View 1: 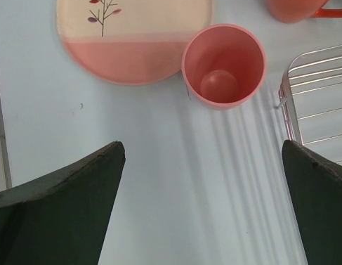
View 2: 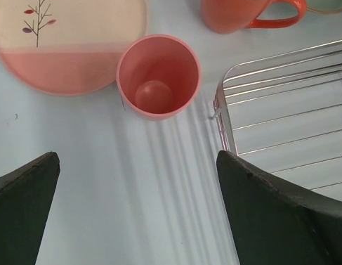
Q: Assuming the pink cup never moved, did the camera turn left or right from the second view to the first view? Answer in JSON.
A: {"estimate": "left"}
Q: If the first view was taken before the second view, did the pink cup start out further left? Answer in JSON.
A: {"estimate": "no"}
